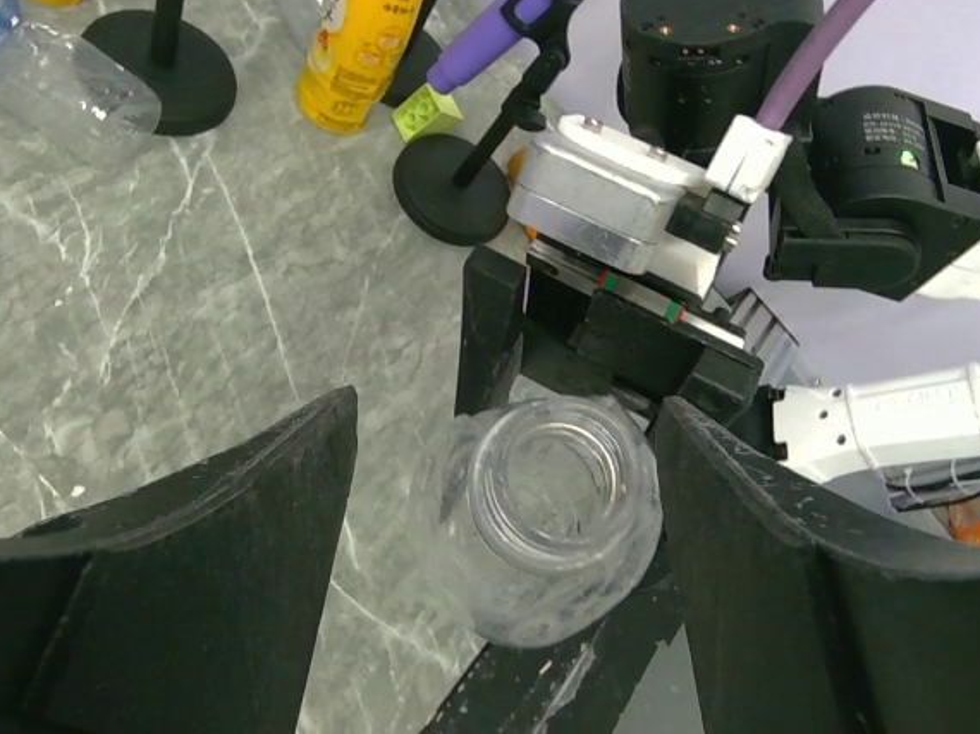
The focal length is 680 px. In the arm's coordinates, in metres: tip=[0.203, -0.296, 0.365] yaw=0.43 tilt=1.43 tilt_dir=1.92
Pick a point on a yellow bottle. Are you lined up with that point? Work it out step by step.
Yellow bottle: at (361, 38)
Going straight down, the gripper lands at: (230, 597)
Offset right in the image: about -0.013 m (as if seen from straight overhead; perspective puts the point's pixel right of the landing spot)
Offset up in the image: about 0.375 m
Image right, in the arm's axes = (cos(yaw), sin(yaw)) = (cos(0.43), sin(0.43)) = (0.909, 0.417)
Image up, in the arm's axes = (-sin(yaw), cos(yaw)) = (-0.417, 0.909)
Move = offset right * image right + offset up * image up = -0.013 * (0.909, 0.417) + 0.375 * (-0.417, 0.909) = (-0.168, 0.335) m
Goal = tip + move = (0.203, -0.296) + (-0.168, 0.335) = (0.035, 0.039) m
Distance to move = sqrt((-0.168)^2 + 0.335^2) = 0.375 m
Lined up (within 0.02 m)? 0.375 >= 0.02, so no
